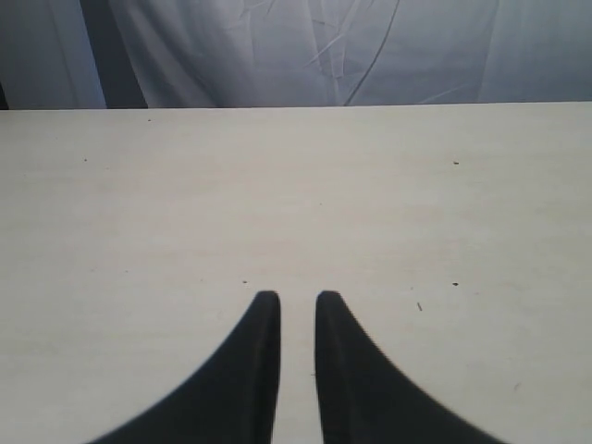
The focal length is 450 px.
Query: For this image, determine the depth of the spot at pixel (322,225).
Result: About 437 mm from the camera.
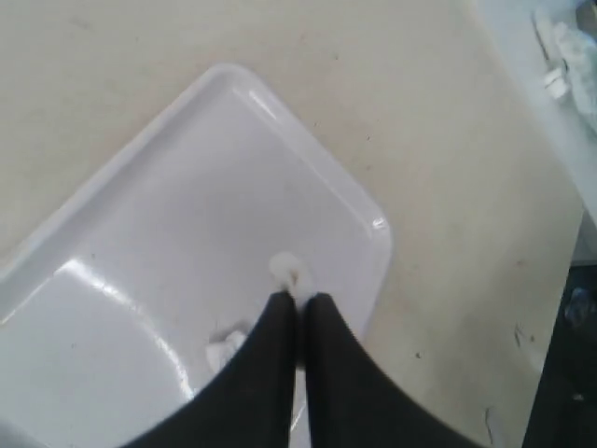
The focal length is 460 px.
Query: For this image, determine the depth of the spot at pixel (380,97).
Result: About 425 mm from the camera.
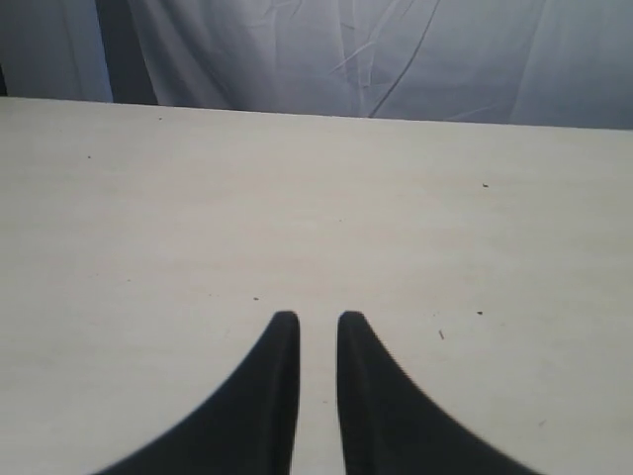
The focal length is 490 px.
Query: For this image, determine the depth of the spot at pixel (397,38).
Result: About 764 mm from the camera.
